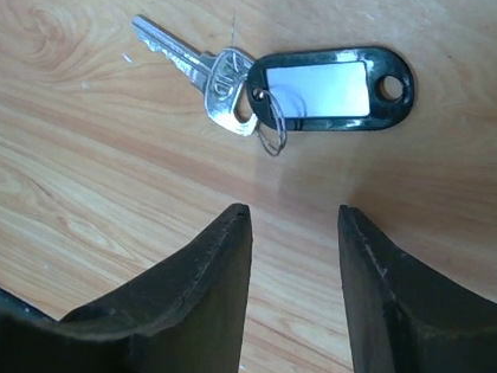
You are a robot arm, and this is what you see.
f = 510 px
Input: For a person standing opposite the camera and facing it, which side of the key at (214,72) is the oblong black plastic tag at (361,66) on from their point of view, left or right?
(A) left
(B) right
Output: (A)
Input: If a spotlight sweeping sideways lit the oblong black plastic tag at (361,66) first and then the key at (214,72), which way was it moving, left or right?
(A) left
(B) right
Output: (A)
